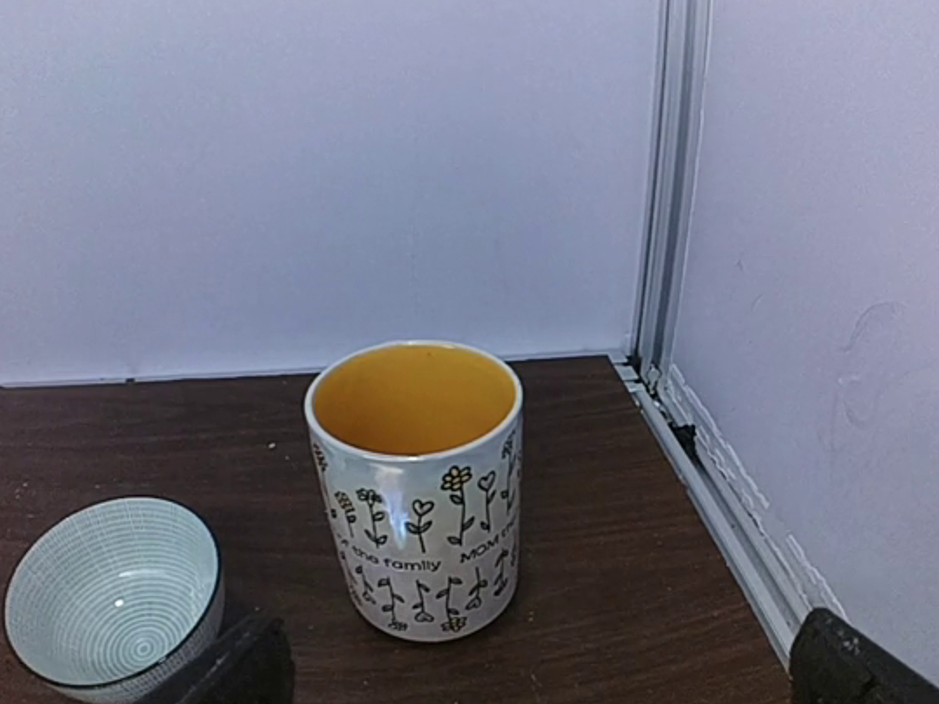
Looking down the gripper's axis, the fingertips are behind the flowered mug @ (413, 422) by 17.3 centimeters.
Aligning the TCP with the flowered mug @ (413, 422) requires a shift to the left.
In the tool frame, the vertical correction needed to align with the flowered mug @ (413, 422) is 5.9 centimeters down.
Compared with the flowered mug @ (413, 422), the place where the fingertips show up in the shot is lower.
